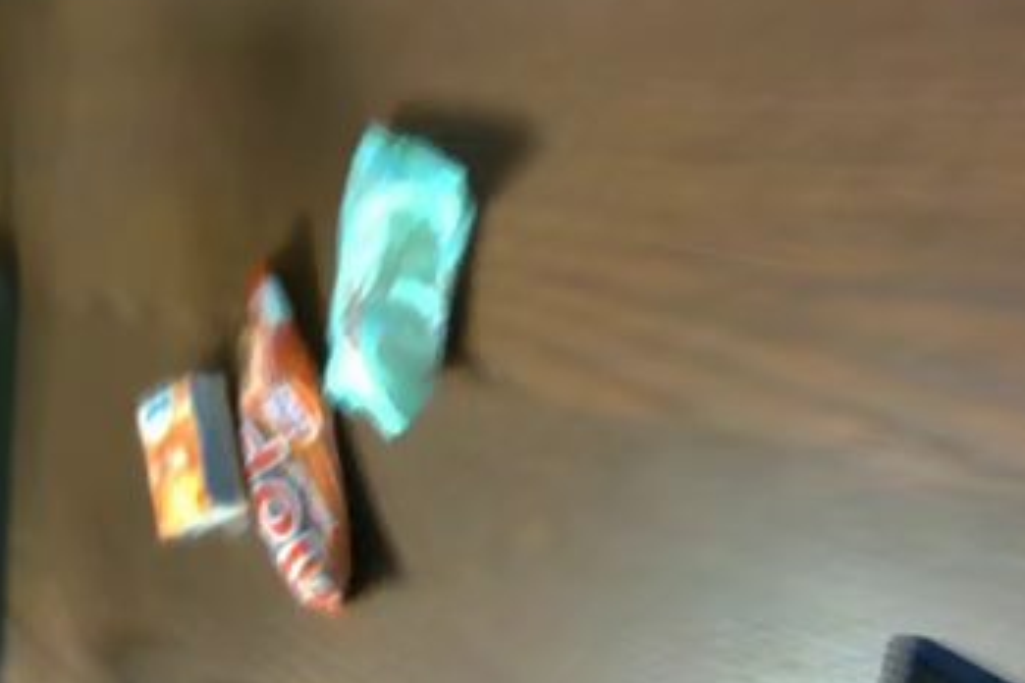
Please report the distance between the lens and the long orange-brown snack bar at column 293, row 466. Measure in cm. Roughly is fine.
44 centimetres
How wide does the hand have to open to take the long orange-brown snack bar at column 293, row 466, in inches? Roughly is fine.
2 inches
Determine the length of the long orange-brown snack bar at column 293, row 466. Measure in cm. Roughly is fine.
15 centimetres
